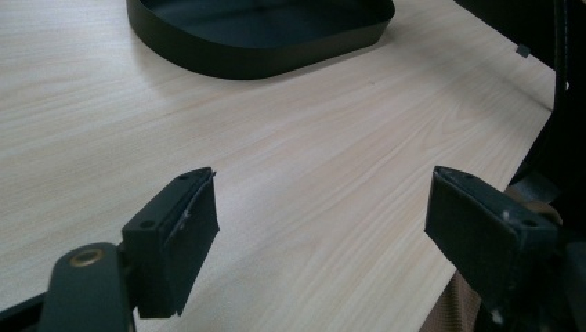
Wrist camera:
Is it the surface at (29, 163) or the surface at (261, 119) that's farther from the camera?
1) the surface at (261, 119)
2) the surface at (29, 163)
1

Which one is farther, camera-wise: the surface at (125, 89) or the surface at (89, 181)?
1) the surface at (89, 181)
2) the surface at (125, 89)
2

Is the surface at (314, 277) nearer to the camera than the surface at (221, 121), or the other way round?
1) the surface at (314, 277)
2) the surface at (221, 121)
1

